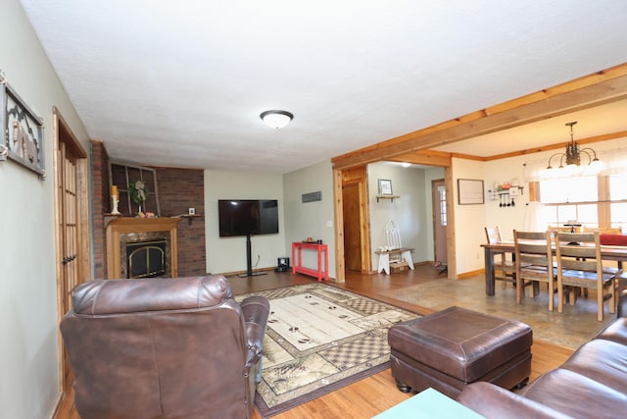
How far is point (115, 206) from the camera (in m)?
4.223
